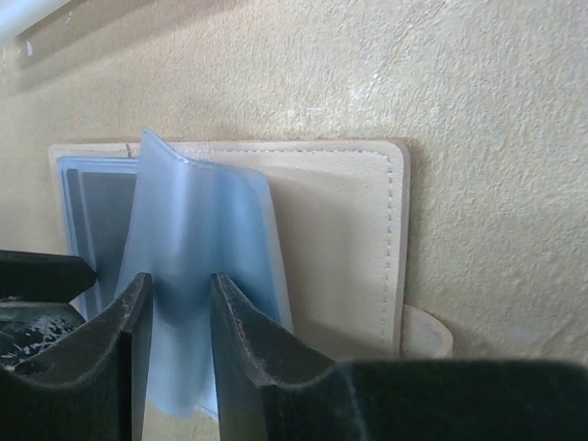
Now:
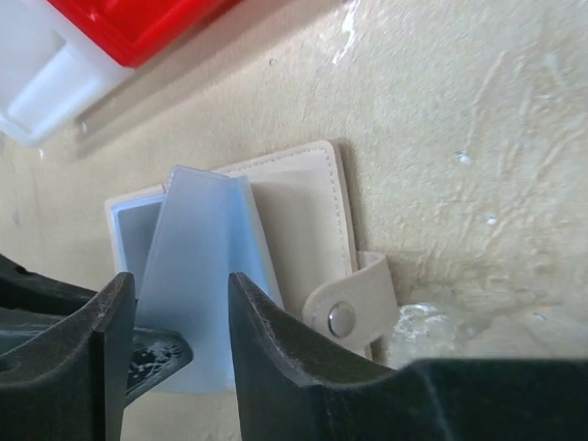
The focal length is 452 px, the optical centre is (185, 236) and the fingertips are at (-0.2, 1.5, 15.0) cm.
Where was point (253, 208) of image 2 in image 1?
[269, 211]
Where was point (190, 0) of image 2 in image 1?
out of view
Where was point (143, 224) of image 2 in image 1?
[109, 193]
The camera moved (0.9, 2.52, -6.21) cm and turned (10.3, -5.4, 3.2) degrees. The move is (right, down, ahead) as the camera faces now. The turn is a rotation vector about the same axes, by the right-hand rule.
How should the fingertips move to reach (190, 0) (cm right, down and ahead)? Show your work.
Match in image 1: out of view, so can't triangulate
Depth ≈ 15.9 cm
Right of the camera = (x − centre x) × depth ÷ focal length = (190 − 185) × 15.9 ÷ 452 = 0.2 cm
Down from the camera = (y − centre y) × depth ÷ focal length = (0 − 236) × 15.9 ÷ 452 = -8.3 cm
From the fingertips = (right, down, depth) − fingertips = (0.2, -8.3, 15.9) − (-0.2, 1.5, 15.0) = (0.4, -9.8, 0.9) cm
Would closing now pinch that exact spot? no
